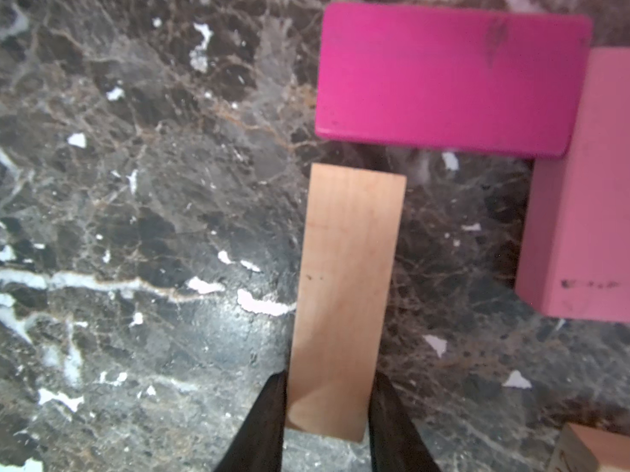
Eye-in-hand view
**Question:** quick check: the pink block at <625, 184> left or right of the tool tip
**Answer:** right

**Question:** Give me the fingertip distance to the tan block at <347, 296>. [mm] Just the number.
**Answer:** 36

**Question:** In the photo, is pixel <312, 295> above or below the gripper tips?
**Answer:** above

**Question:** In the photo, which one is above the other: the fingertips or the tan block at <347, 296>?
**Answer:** the tan block at <347, 296>

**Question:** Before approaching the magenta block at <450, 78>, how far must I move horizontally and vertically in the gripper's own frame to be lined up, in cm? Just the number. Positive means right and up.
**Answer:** (2.9, 8.6)

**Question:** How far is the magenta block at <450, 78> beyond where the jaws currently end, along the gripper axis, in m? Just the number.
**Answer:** 0.012

